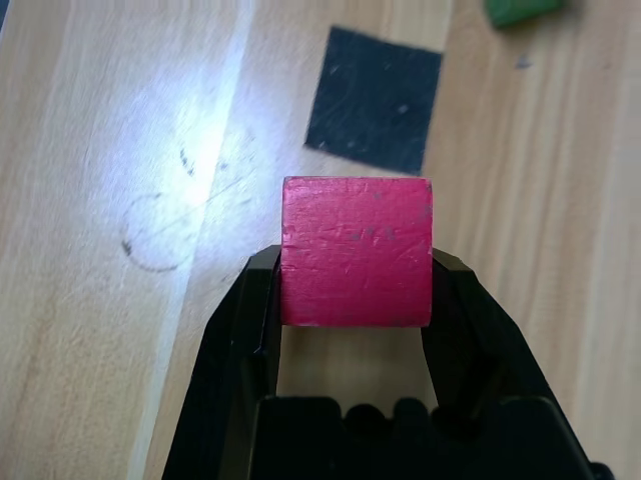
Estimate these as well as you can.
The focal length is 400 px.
What would you say the width of the red block at pixel (356, 251) is? Roughly is fine.
4 centimeters
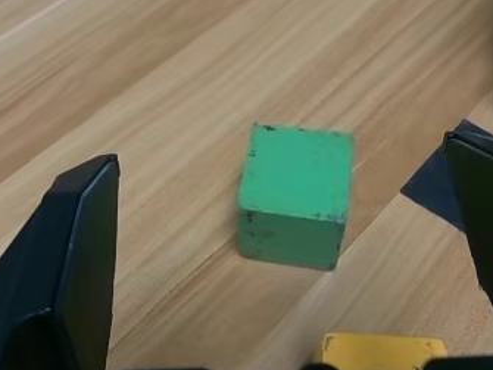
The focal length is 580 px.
What would you say the width of the green block at pixel (296, 195) is? Roughly is fine.
4 centimeters
